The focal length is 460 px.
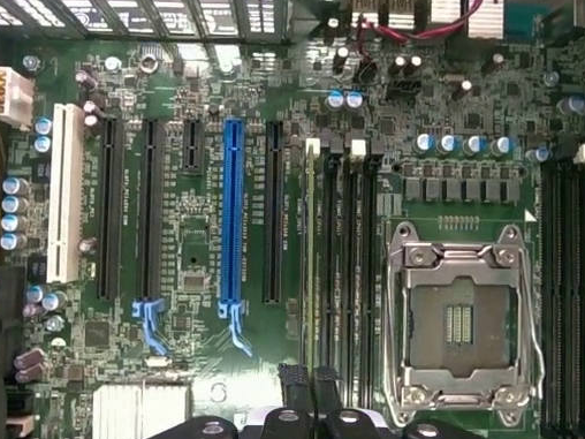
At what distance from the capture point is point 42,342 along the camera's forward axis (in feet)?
0.741

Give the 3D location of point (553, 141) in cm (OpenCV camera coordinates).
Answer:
(13.8, -4.2, 23.9)

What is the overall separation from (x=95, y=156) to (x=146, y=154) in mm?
30

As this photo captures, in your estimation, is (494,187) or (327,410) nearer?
(327,410)

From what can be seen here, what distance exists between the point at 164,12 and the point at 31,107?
8.6 centimetres

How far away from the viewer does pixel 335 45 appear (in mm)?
236

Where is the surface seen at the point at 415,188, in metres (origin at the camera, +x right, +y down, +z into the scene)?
(0.062, -0.016, 0.231)

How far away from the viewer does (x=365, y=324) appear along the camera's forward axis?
9.10 inches

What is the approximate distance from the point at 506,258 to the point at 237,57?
173 millimetres

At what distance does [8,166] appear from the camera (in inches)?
8.94

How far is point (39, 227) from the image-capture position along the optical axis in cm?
22.7

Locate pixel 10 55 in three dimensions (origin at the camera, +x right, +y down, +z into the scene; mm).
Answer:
(-145, -85, 229)

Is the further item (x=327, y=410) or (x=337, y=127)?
(x=337, y=127)

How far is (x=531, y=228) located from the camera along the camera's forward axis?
0.238 m

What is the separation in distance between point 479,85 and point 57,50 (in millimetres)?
222

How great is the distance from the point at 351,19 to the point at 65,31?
0.472 feet

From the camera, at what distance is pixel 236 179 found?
0.224 metres

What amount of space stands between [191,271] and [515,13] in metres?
0.211

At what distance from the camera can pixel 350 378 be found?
23.0 centimetres

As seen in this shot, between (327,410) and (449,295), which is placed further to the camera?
(449,295)

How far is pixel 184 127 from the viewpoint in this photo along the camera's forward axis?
222 millimetres
